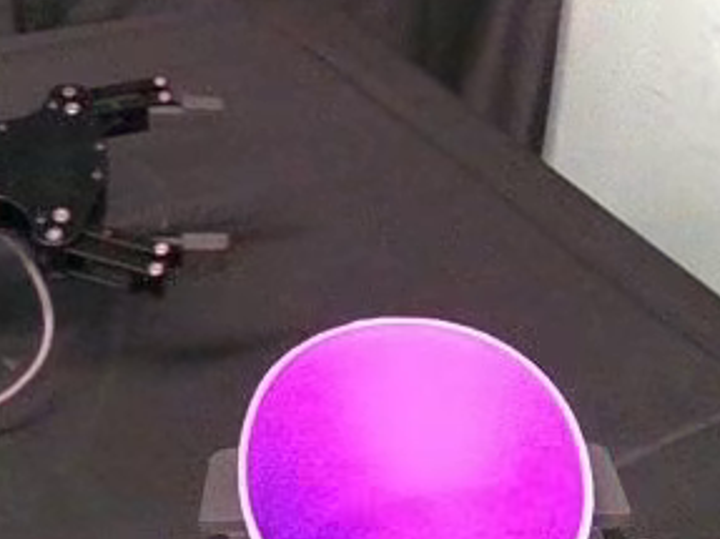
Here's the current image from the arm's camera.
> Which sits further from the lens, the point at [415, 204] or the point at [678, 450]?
the point at [415, 204]
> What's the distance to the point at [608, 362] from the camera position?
49 cm
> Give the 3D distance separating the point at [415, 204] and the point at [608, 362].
16 cm
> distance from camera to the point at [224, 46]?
78 cm
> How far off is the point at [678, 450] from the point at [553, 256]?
15 cm
